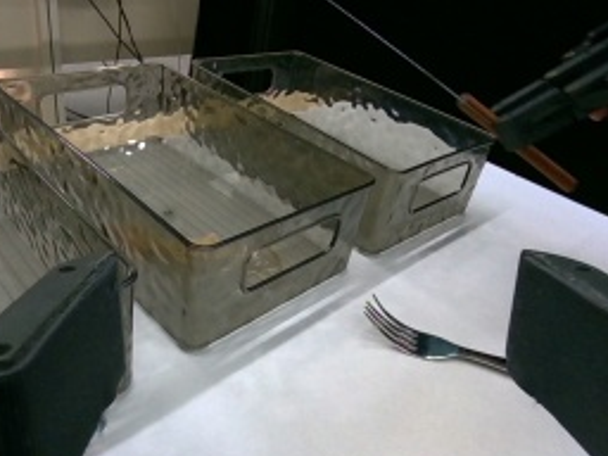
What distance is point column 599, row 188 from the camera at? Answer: 0.906m
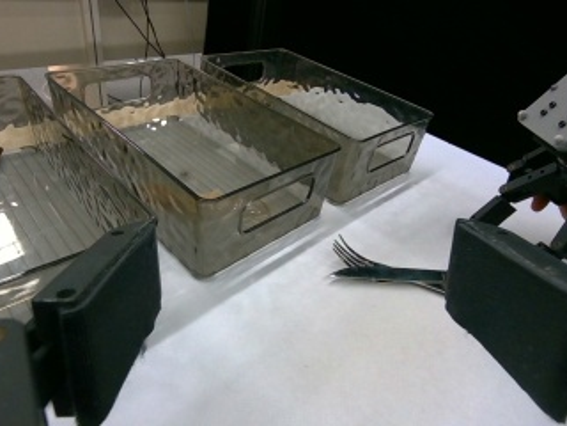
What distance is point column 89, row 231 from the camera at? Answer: 0.309m
